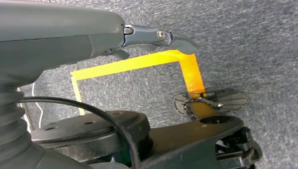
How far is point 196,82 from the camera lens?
0.409 meters
